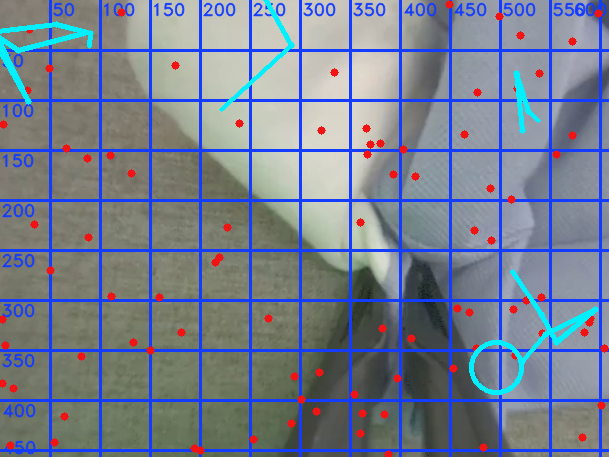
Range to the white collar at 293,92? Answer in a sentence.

The estimated depth of the white collar at 293,92 from the camera is 85mm.

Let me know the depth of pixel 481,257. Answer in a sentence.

Measured from the camera, pixel 481,257 is 91mm away.

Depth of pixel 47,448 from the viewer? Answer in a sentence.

Pixel 47,448 sits 88mm from the camera.

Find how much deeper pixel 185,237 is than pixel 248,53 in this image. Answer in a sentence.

Subtracting the depth of pixel 248,53 from that of pixel 185,237 gives 21mm.

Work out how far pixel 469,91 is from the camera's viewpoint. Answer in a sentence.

The estimated depth of pixel 469,91 from the camera is 78mm.

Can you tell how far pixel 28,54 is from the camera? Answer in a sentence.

Seen from the camera, pixel 28,54 lies at a depth of 112mm.

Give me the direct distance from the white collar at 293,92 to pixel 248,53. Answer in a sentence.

The straight-line distance between the white collar at 293,92 and pixel 248,53 is 10mm.

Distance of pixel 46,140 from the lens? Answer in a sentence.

The depth of pixel 46,140 is 106mm.

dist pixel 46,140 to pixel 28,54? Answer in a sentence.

Between pixel 46,140 and pixel 28,54, the distance is 23mm.

